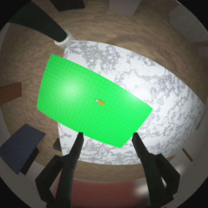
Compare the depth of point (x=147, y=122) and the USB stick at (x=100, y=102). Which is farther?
The more distant is point (x=147, y=122).
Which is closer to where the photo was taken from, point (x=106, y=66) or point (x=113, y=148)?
Going with point (x=106, y=66).
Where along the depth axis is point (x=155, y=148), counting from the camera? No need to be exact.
Looks like 0.52 meters.
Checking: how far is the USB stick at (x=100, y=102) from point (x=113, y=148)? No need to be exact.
The distance is about 0.36 meters.
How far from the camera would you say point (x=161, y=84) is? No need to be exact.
0.34 meters.
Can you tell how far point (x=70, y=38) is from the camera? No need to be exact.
The depth is 0.26 meters.
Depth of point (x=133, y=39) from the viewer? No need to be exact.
Point (x=133, y=39) sits about 0.89 meters away.
